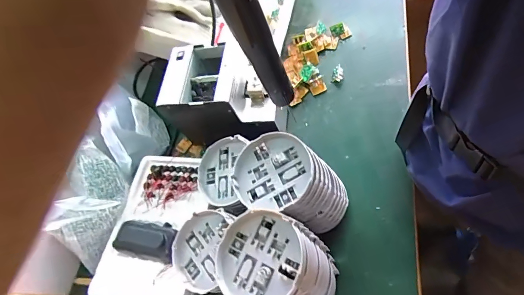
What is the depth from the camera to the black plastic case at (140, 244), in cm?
54.5
